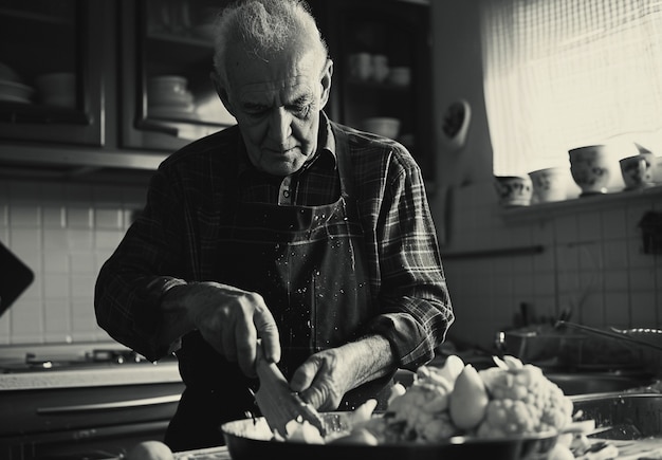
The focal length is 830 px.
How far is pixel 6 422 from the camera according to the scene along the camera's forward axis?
2092 millimetres

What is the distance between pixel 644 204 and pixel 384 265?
1144mm

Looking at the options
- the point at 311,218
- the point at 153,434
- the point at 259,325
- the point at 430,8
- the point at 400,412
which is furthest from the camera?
the point at 430,8

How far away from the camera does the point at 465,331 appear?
9.84 feet

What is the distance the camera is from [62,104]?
2.43m

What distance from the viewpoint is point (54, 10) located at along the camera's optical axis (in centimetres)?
247

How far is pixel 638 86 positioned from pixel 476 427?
1.78m

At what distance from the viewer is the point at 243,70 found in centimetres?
140

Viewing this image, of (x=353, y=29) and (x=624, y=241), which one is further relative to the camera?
(x=353, y=29)

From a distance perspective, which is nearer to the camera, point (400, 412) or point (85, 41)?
point (400, 412)

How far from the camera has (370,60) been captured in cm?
305

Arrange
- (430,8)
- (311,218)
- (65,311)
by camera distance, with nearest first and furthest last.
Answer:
(311,218) < (65,311) < (430,8)

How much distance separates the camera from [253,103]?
140 centimetres

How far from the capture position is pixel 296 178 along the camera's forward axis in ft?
5.12

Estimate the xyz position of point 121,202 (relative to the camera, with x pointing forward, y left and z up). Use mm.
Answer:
(2840, 720, 94)

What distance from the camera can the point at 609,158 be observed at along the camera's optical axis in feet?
7.77

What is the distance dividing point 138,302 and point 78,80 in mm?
1325

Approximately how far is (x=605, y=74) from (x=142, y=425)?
168 centimetres

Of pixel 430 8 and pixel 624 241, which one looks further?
pixel 430 8

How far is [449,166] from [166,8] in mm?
1176

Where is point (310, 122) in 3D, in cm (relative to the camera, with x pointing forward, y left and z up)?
(145, 4, 19)

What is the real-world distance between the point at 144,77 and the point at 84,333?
0.87 meters

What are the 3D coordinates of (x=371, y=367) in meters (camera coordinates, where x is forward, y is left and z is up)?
(1.28, -0.06, -0.21)
